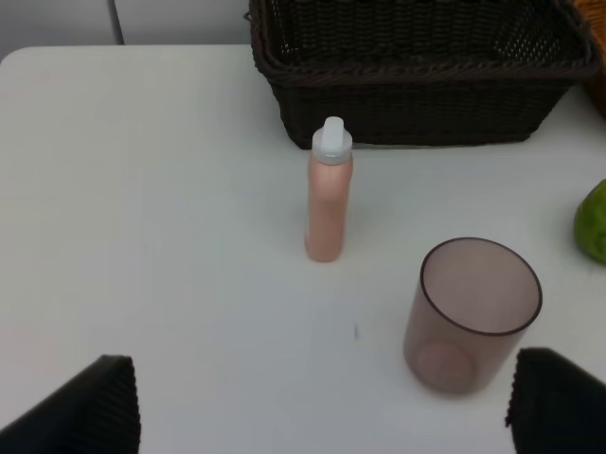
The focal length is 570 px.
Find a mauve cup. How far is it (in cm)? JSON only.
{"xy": [471, 315], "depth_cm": 40.1}
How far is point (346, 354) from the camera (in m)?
0.42
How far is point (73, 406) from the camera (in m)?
0.10
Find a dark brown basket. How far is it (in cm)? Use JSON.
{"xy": [417, 95], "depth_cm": 49.7}
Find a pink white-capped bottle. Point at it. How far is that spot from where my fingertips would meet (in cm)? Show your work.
Where the fingertips would meet: at (323, 371), depth ≈ 12.4 cm
Pink white-capped bottle: at (329, 192), depth ≈ 41.0 cm
Forward = object depth - fingertip depth = 41.0 - 12.4 = 28.6 cm
Right of the fingertips ≈ 1.2 cm
Down from the fingertips ≈ -5.8 cm
Straight-line distance = √(forward² + right² + down²) = √(28.6² + 1.2² + (-5.8)²) = 29.2 cm
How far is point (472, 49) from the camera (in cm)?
66.4
